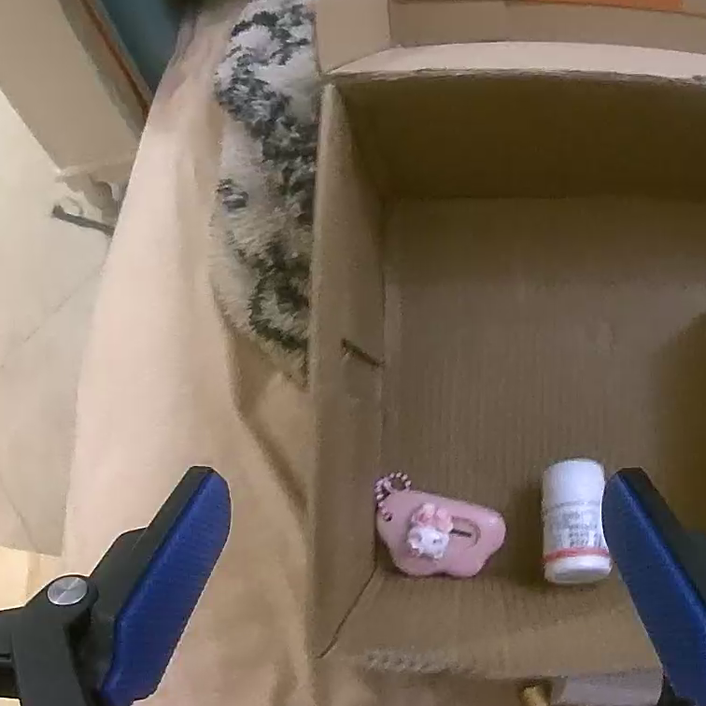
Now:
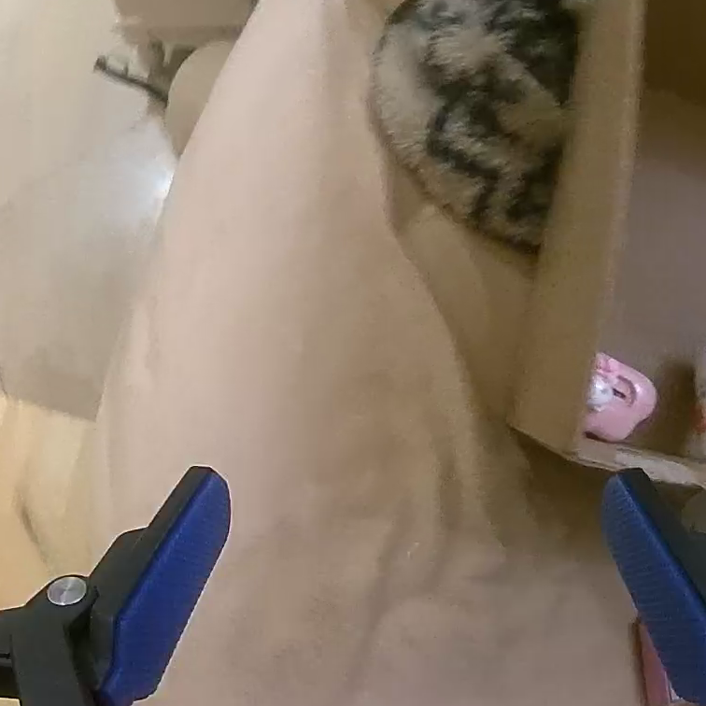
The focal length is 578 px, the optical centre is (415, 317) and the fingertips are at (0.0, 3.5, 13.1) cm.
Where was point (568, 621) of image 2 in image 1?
out of view
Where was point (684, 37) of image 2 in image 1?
[456, 156]
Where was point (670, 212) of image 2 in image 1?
[505, 330]
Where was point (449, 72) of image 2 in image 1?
[248, 255]
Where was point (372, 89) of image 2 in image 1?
[211, 266]
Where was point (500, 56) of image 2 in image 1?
[283, 232]
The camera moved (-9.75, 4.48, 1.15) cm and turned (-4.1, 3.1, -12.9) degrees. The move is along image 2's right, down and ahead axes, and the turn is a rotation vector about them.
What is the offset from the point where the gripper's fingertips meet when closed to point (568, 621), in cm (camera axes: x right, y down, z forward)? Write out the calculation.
In image 1: out of view, so can't triangulate
Depth ≈ 19.9 cm
Right of the camera ≈ 6.0 cm
Down from the camera ≈ 12.0 cm
From the fingertips = (right, down, depth) - fingertips = (6.0, 12.0, 19.9) - (0.0, 3.5, 13.1) = (6.0, 8.5, 6.8) cm
Is that point where the fingertips would close? no
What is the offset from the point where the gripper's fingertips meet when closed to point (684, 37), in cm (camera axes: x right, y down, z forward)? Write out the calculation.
In image 1: (456, 156)
Lens distortion: too large to triangulate
Depth ≈ 21.2 cm
Right of the camera ≈ 11.9 cm
Down from the camera ≈ -12.3 cm
From the fingertips = (right, down, depth) - fingertips = (11.9, -12.3, 21.2) - (0.0, 3.5, 13.1) = (11.9, -15.8, 8.1) cm
Is that point where the fingertips would close? no
